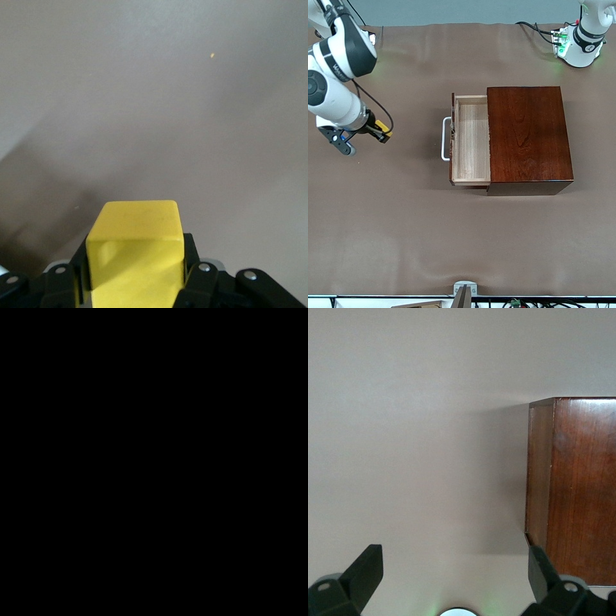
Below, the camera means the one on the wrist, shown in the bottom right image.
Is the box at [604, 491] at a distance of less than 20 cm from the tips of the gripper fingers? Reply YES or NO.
NO.
